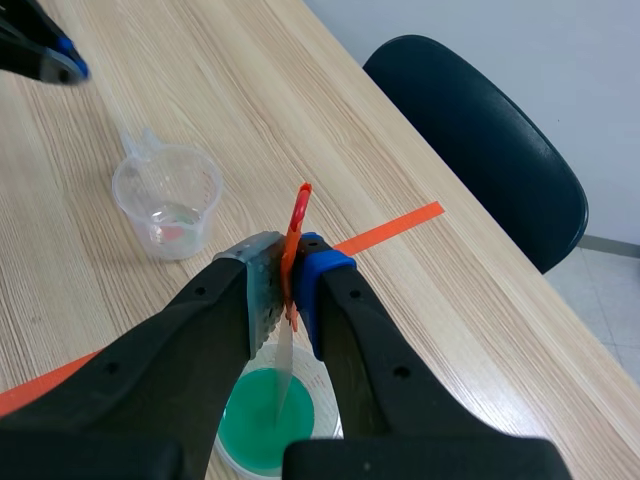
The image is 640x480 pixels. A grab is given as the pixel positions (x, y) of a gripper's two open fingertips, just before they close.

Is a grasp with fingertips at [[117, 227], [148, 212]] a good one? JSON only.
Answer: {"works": true}

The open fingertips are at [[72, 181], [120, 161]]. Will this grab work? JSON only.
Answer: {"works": false, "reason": "misses"}

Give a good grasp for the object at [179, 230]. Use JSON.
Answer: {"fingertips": [[111, 169], [161, 201]]}

